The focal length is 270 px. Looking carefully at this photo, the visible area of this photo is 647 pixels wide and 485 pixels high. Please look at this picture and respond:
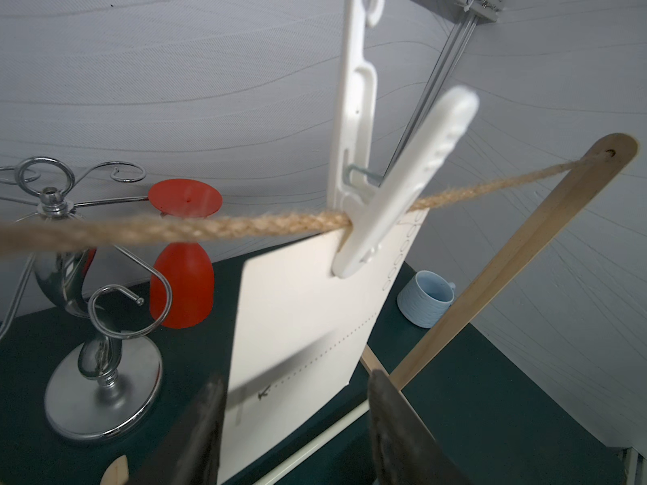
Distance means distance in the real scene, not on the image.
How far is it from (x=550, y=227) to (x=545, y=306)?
1.597 feet

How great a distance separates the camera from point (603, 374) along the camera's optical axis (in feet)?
2.02

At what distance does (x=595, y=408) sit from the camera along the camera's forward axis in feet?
2.10

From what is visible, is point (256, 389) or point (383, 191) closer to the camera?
point (383, 191)

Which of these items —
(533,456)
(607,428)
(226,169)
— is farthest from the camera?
(607,428)

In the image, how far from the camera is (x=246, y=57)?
0.37m

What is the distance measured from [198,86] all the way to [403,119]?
0.55m

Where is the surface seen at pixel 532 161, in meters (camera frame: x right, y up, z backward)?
(0.443, 0.163, -0.625)

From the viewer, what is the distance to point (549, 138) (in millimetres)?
596

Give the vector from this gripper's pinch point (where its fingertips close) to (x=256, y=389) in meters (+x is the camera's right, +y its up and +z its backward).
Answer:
(-0.016, -0.003, -0.005)

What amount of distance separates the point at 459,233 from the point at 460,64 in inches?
15.32

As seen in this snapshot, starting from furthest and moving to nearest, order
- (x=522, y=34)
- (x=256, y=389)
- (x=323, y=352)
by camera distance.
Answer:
(x=522, y=34)
(x=323, y=352)
(x=256, y=389)

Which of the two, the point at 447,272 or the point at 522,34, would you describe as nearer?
the point at 522,34

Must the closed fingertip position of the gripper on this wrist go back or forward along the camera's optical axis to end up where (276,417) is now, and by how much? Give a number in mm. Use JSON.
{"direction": "forward", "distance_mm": 37}

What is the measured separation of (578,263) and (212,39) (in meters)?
0.77

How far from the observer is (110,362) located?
0.30 metres

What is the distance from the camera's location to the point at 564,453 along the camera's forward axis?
0.55m

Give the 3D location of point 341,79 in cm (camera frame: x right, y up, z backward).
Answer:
(0.4, 3.8, -6.7)

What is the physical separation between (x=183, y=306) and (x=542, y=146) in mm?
733

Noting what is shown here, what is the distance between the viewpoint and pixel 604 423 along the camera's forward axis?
0.64 metres

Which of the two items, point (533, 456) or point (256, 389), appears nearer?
point (256, 389)

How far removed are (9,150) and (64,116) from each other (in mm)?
65

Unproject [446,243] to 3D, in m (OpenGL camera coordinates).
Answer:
(0.339, -0.002, -0.798)

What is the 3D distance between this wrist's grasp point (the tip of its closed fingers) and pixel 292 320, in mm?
24

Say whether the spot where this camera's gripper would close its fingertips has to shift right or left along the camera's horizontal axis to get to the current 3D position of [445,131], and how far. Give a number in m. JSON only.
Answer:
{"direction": "right", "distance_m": 0.031}

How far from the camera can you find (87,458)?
317 mm

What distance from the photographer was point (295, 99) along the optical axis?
0.48m
